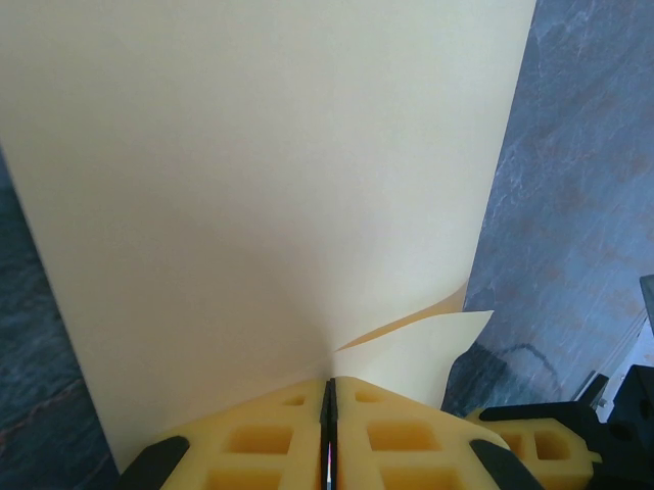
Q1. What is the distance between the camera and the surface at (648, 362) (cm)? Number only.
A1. 62.0

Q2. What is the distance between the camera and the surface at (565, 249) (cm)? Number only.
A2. 18.7

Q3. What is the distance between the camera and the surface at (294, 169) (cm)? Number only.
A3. 6.6

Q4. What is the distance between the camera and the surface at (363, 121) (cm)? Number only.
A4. 7.2

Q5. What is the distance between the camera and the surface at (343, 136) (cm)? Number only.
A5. 7.0

